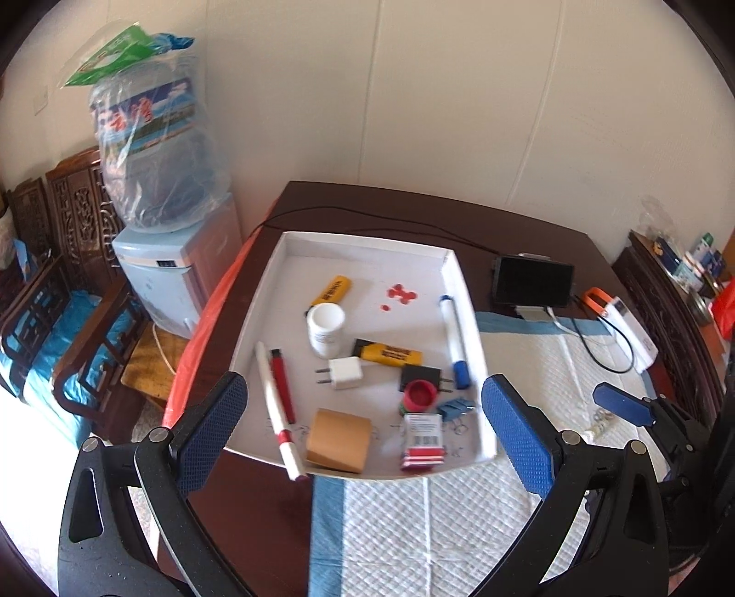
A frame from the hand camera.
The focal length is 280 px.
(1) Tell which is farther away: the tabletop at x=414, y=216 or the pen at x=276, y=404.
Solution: The tabletop
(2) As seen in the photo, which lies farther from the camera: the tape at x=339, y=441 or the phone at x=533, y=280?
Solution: The phone
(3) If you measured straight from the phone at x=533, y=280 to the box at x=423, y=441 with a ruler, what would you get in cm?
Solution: About 28.7 cm
